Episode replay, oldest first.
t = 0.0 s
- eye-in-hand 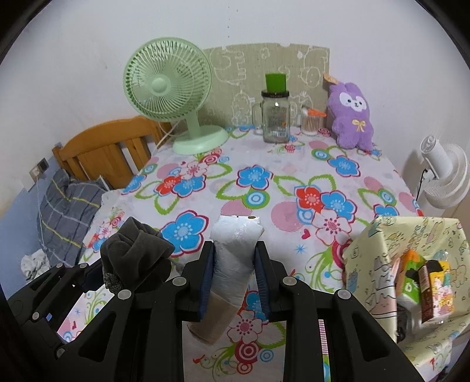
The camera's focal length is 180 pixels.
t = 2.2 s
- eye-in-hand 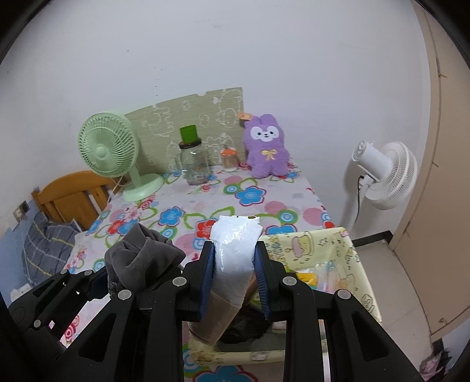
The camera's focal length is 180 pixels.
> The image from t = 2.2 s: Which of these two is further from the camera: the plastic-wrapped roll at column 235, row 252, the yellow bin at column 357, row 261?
the yellow bin
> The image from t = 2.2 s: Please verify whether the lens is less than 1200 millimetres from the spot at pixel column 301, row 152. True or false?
true
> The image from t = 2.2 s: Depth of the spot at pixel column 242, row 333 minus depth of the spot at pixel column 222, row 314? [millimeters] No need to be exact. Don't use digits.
sixty millimetres
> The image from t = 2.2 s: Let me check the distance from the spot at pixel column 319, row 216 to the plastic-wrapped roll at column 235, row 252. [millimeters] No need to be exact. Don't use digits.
three hundred thirty-four millimetres
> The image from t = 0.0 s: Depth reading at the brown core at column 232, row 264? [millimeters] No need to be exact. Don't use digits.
one hundred thirteen millimetres
